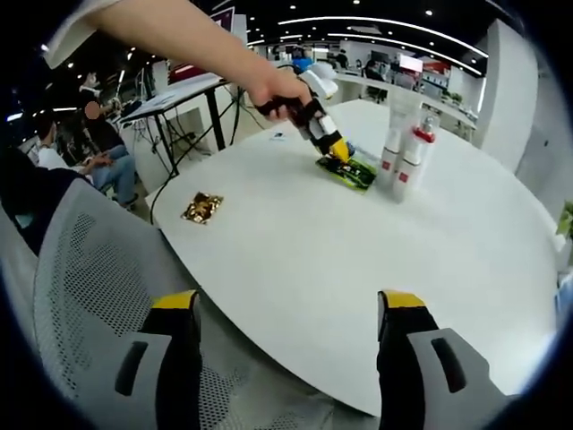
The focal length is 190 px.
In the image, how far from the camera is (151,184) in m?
1.461

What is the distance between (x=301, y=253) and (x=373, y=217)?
136 millimetres

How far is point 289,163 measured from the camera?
39.6cm

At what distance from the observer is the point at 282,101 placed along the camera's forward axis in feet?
0.925

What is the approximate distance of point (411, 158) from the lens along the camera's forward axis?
0.807ft

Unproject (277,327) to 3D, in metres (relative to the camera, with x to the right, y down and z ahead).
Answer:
(-0.012, 0.124, 0.176)

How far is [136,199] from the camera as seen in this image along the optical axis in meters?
1.421

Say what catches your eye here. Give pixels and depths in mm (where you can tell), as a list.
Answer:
- sachet (351, 172): 354 mm
- small gold packet (202, 208): 308 mm
- grey mesh chair (89, 296)

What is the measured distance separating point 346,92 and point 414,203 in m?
3.175

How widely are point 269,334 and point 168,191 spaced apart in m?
0.344

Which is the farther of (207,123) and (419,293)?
(207,123)

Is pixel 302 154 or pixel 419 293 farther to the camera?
pixel 302 154

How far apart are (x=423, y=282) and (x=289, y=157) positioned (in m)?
0.360

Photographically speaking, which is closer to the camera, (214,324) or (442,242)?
(214,324)

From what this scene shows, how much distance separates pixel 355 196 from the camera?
0.319 m

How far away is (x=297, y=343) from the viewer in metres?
0.163

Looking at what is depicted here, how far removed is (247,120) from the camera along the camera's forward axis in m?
2.818

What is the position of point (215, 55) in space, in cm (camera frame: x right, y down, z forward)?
(-10.5, -22.4, 18.8)
